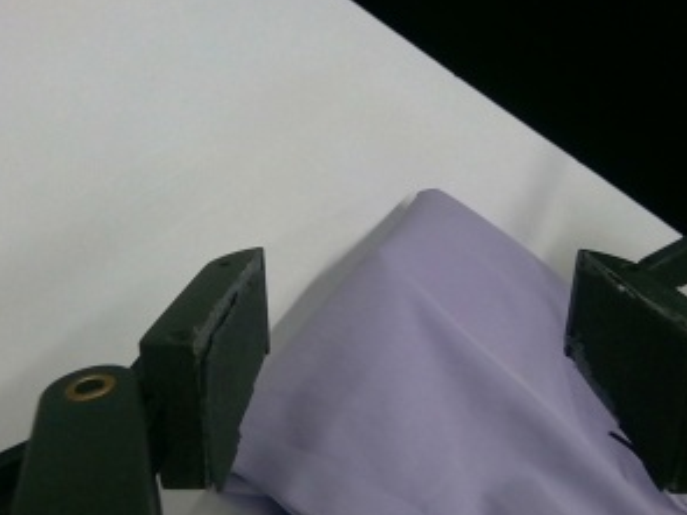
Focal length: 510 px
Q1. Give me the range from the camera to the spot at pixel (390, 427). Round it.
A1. 18 cm

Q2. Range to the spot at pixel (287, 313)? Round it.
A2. 21 cm

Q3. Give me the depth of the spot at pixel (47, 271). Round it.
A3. 19 cm

